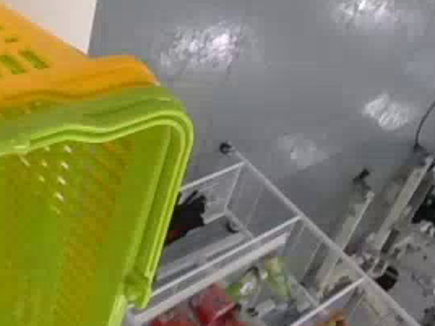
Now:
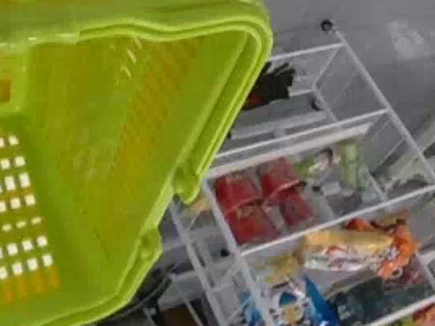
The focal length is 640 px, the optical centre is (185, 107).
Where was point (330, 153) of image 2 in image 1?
[256, 270]
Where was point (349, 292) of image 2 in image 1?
out of view
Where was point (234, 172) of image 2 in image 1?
[167, 311]
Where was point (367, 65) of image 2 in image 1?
[271, 178]
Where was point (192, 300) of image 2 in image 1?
out of view
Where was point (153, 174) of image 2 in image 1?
[102, 292]
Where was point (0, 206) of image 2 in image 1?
out of view
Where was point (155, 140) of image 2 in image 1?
[98, 256]
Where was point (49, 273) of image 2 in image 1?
out of view
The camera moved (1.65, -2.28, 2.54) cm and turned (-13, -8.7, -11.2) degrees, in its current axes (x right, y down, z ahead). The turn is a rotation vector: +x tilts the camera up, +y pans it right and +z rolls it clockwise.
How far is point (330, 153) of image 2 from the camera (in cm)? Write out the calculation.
In image 1: (256, 270)
Lens distortion: small
Corrected for the turn = (256, 270) rotated by (13, 8.7, 11.2) degrees = (333, 144)
Disparity in y = 144 - 153 = -9 px, too small to triangulate
Estimated depth ≈ 200.1 cm
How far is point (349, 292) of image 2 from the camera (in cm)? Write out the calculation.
In image 1: out of view, so can't triangulate
Estimated depth ≈ 206.5 cm
